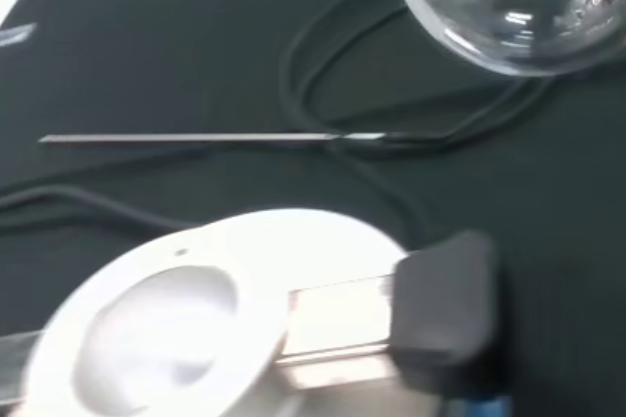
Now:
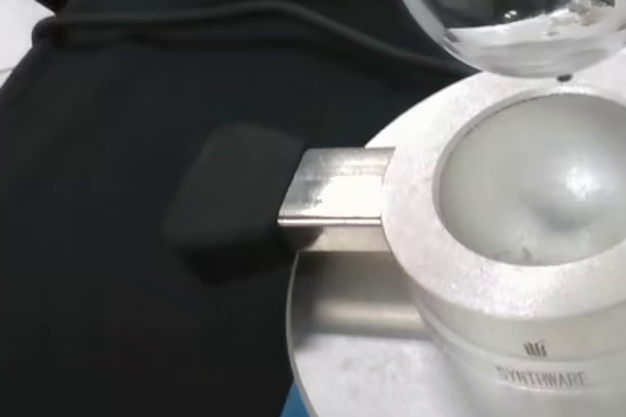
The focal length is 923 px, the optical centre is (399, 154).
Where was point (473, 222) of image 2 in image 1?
[110, 385]
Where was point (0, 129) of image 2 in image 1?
out of view
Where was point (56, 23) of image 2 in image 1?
out of view
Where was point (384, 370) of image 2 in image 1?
out of view
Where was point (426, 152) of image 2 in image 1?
[74, 331]
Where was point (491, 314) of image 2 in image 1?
out of view
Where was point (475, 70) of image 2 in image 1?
hidden
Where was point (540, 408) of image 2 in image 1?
out of view
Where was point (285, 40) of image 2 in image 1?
[63, 220]
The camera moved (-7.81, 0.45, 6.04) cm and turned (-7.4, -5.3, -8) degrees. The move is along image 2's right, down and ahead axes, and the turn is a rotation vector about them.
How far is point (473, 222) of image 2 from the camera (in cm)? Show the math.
Match in image 1: (110, 385)
Lens distortion: small
With the camera's turn undone = (110, 385) rotated by (7.4, 5.3, 8) degrees = (186, 223)
Parallax in x = 186 − 473 = -287 px
Pixels from centre = 186 − 399 = -213 px
Depth = (focal length × move right − pixels from centre × move ahead) / parallax = (923 × (-7.81) − (-213) × 6.04) / (-287) = (-7208.63 − (-1286.52)) / (-287) = -5922.11 / (-287) = 20.6 cm
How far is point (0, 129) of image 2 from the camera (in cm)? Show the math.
Match in image 1: out of view, so can't triangulate
Depth by eye ≈ 48.5 cm
